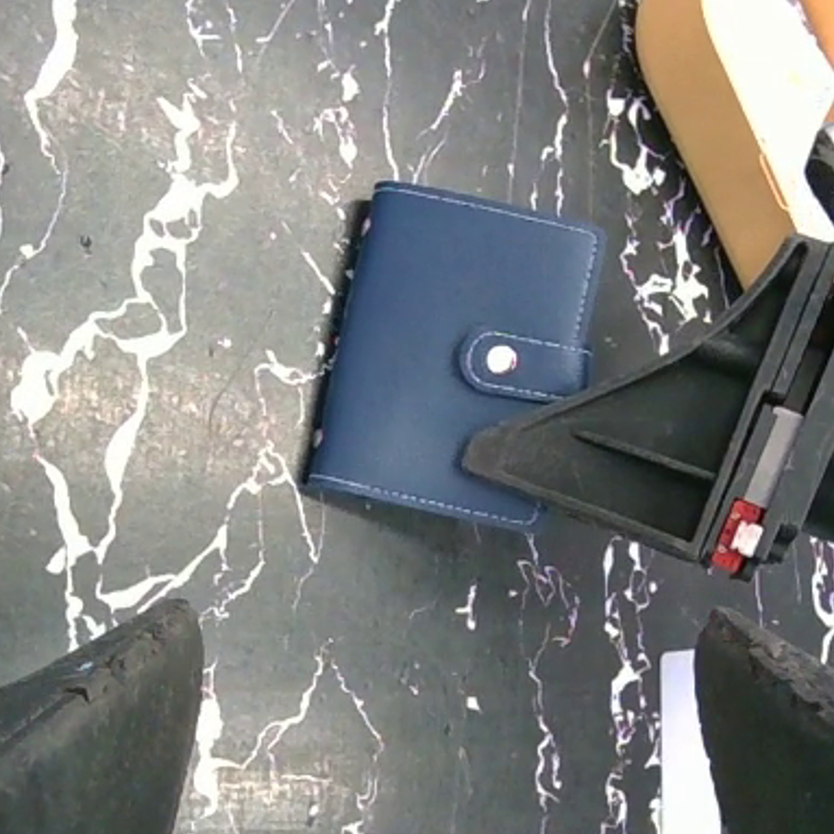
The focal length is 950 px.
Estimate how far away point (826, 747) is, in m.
0.096
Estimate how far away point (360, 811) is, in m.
0.315
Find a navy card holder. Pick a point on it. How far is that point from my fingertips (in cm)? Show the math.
Where the fingertips would meet: pixel (444, 626), depth ≈ 14.9 cm
Navy card holder: pixel (467, 310), depth ≈ 31.0 cm
Ahead = object depth − fingertip depth = 31.0 − 14.9 = 16.1 cm
Right of the fingertips ≈ 0.5 cm
Down from the fingertips ≈ -8.5 cm
Distance = √(ahead² + right² + down²) = √(16.1² + 0.5² + (-8.5)²) = 18.2 cm
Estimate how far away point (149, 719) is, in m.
0.124
